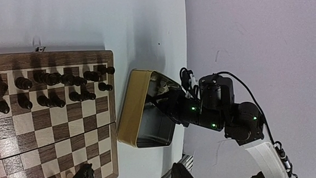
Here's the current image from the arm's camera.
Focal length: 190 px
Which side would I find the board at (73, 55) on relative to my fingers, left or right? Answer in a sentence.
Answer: Measured against the claw, the board at (73, 55) lies left.
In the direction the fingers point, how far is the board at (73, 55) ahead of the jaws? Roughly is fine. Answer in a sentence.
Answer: To be level with the board at (73, 55), the gripper must still advance 9 in.
